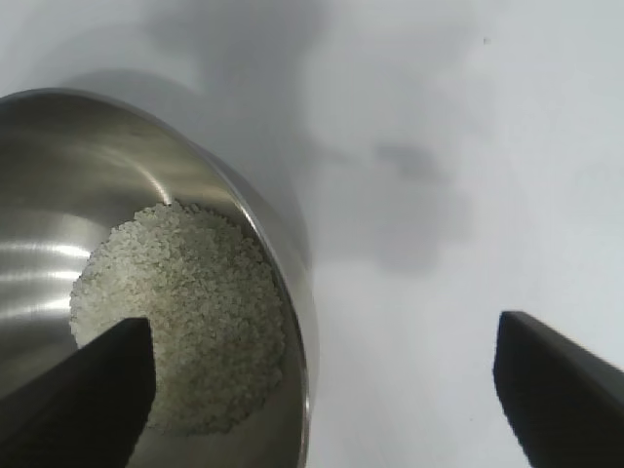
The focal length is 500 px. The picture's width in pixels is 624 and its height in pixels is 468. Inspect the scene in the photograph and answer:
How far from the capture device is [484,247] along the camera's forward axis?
0.220 metres

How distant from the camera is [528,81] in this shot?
8.39 inches

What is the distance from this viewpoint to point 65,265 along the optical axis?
0.886 ft

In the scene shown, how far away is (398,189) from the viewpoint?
23.1 cm

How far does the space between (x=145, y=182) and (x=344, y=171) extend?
0.345 feet

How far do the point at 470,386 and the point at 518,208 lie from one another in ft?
0.267

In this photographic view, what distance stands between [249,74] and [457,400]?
0.183 metres

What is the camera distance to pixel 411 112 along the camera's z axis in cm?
22.8

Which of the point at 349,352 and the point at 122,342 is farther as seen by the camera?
the point at 349,352

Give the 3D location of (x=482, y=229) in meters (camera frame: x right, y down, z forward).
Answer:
(0.073, 0.003, 0.220)

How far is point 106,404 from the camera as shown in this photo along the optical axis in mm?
98

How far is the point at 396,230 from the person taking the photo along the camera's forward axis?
231mm

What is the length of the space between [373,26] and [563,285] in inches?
5.55

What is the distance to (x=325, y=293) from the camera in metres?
0.242

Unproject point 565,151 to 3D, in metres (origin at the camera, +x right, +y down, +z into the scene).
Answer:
(0.104, -0.030, 0.210)

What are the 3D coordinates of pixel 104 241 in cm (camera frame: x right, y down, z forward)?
(-11.4, 1.0, 27.2)

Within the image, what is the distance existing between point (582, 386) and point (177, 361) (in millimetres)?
221

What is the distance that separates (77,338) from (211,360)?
0.078m

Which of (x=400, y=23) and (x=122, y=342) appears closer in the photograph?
(x=122, y=342)

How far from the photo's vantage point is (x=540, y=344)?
10.0 cm
